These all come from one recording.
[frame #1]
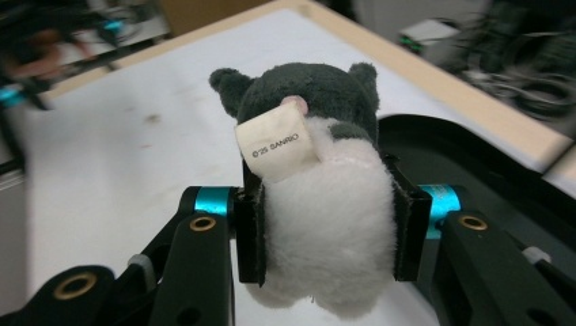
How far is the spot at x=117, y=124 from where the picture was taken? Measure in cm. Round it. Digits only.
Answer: 43
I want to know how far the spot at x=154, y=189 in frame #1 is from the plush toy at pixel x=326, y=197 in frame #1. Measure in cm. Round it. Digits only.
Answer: 32
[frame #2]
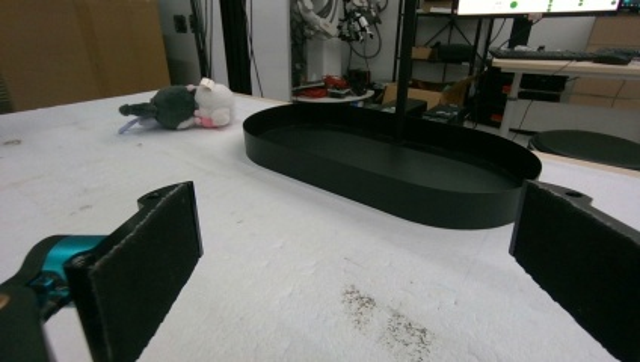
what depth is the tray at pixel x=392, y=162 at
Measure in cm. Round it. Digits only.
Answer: 34
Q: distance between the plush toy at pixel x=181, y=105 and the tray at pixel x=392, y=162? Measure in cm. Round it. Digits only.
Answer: 28
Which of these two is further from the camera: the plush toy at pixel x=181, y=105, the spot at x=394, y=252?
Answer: plush toy at pixel x=181, y=105
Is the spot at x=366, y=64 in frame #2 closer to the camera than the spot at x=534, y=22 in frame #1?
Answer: No
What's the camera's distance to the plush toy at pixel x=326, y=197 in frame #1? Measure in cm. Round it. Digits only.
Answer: 8
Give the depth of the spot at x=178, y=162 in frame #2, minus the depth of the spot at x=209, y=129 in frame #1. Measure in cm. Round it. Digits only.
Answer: -6
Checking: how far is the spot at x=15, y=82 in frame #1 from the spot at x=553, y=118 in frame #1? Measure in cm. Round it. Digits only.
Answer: 155
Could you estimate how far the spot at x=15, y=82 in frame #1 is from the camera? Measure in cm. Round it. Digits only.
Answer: 25
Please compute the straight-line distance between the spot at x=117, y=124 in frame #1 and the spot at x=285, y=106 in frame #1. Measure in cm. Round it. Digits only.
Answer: 44
